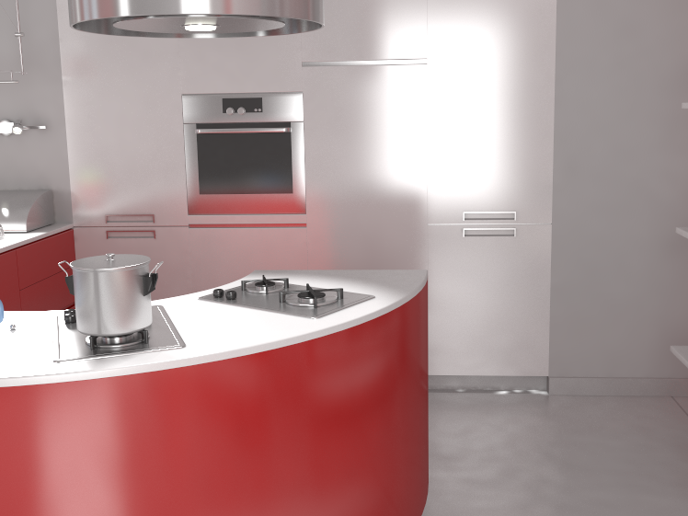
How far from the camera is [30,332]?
6.98 feet

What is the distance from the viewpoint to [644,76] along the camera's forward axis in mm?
3774

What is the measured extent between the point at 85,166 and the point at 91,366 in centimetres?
249

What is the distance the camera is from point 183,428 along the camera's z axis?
1.91 meters

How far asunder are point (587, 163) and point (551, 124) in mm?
253

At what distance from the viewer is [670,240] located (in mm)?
3903

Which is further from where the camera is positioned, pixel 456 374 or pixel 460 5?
pixel 456 374

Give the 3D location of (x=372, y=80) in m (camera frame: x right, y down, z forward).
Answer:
(0.14, -0.85, 3.89)

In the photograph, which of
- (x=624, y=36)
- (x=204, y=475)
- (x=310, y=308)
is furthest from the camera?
(x=624, y=36)

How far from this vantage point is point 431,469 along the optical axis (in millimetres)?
3284

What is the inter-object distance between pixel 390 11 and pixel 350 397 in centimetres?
224

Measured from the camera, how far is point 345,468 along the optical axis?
2227 mm

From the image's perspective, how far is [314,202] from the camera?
4031 mm

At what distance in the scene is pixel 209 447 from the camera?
1.94 m

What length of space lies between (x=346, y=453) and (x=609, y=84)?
2.41 meters

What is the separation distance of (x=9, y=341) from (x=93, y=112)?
7.37ft

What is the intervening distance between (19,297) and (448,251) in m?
2.00

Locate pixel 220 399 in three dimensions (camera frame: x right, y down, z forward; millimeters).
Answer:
(-292, 335, 1939)

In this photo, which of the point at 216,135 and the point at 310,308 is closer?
the point at 310,308

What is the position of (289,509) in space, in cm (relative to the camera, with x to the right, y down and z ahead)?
(-14, 64, 210)

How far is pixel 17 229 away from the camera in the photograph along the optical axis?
3870 millimetres

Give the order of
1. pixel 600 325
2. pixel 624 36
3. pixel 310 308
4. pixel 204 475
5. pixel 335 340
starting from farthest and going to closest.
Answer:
pixel 600 325
pixel 624 36
pixel 310 308
pixel 335 340
pixel 204 475

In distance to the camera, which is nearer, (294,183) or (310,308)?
(310,308)
